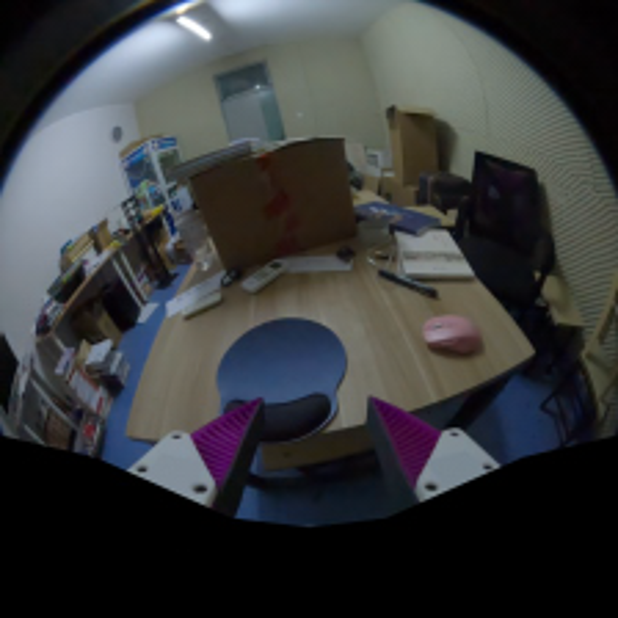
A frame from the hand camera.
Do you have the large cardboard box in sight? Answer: yes
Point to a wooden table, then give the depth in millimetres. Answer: column 332, row 299, 510 mm
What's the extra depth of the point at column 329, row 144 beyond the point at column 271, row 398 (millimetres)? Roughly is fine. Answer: 172
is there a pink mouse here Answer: yes
